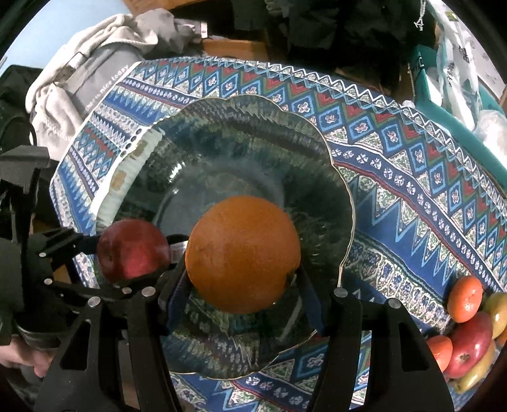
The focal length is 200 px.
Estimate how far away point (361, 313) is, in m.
0.059
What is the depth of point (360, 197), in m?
0.140
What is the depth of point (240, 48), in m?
0.553
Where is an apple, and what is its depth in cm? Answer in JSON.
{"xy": [132, 248], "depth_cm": 13.7}
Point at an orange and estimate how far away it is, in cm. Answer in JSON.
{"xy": [243, 249], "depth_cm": 8.6}
